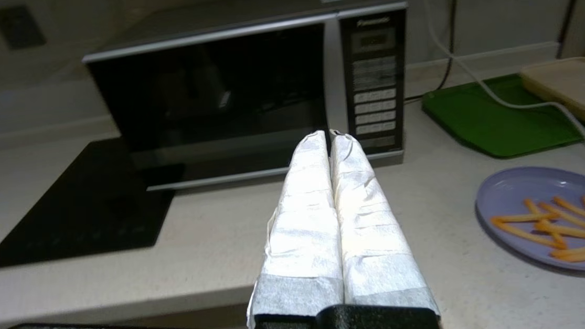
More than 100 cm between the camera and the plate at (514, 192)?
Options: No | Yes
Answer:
No
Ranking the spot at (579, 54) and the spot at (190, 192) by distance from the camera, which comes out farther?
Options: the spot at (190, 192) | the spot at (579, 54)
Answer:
the spot at (579, 54)
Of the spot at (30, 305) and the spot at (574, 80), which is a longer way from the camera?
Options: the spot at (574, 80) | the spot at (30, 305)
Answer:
the spot at (574, 80)
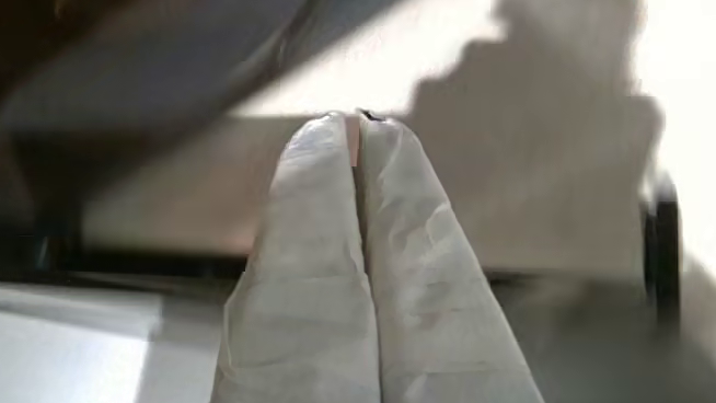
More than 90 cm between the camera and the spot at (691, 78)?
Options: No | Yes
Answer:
No
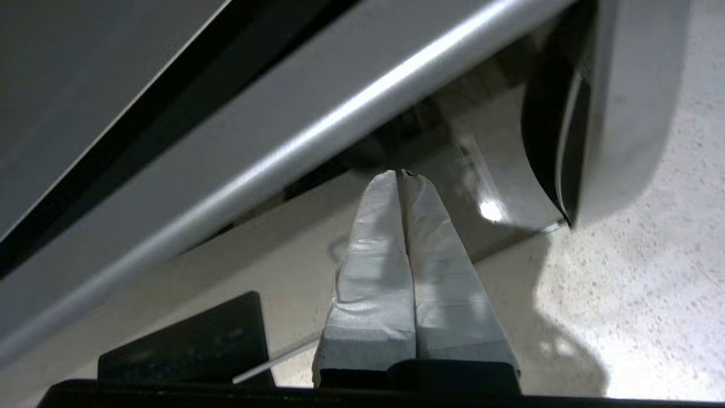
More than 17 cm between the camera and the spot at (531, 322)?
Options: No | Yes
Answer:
Yes
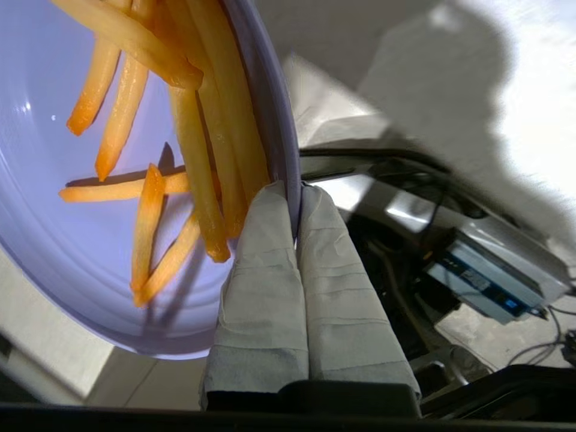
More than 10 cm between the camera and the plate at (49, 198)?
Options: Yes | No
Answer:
Yes
